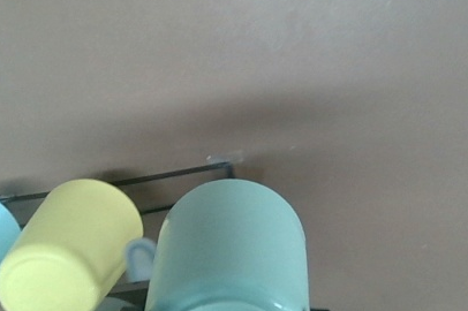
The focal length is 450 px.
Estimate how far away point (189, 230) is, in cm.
17.5
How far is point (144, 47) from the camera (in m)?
0.36
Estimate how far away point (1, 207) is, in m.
0.31
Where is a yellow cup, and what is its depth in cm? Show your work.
Position in the image: (63, 264)
Edges: (25, 227), (112, 285)
Span in pixels = √((112 - 25)² + (285 - 227)²) = 105 px
Physical span ≈ 6.5 cm
Depth = focal length × physical span / span in pixels = 450 × 6.5 / 105 = 27.9 cm
